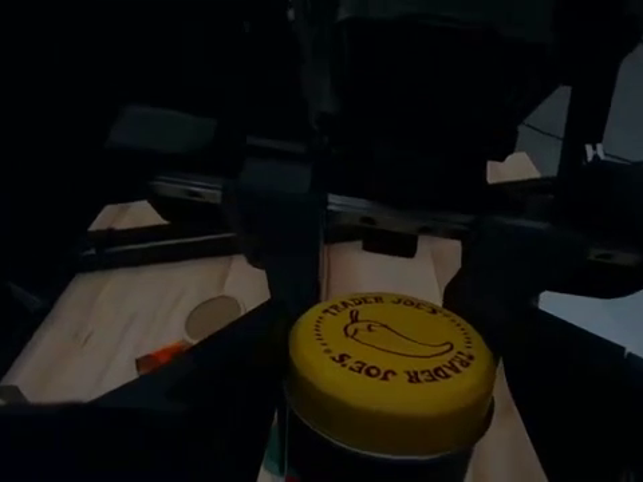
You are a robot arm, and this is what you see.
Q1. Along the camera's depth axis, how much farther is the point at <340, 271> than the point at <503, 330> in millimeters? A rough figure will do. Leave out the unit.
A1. 473

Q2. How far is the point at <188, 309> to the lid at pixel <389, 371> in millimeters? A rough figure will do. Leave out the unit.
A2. 519

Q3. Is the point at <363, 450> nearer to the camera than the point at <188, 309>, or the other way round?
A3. point at <363, 450>

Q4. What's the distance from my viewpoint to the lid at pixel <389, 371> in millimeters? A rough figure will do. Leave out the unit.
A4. 88

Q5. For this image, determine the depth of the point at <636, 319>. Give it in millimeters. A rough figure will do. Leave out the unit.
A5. 397

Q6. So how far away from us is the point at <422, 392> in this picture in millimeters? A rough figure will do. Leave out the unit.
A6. 84

